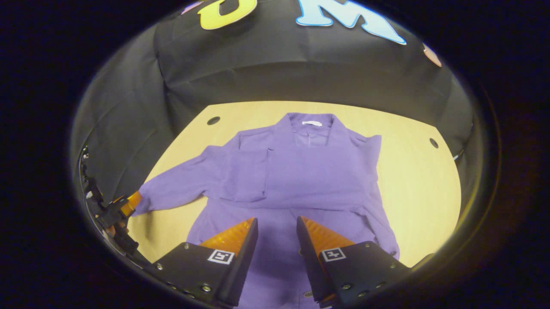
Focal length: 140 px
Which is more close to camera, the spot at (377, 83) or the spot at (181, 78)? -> The spot at (377, 83) is nearer the lens.
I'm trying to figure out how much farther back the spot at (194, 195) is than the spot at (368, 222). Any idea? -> By about 8.9 centimetres.
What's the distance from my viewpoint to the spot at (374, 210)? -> The camera is 17.4 centimetres from the spot at (374, 210).
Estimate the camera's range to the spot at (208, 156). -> About 33.8 centimetres from the camera.
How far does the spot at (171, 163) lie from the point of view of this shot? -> The spot at (171, 163) sits about 36.3 centimetres away.
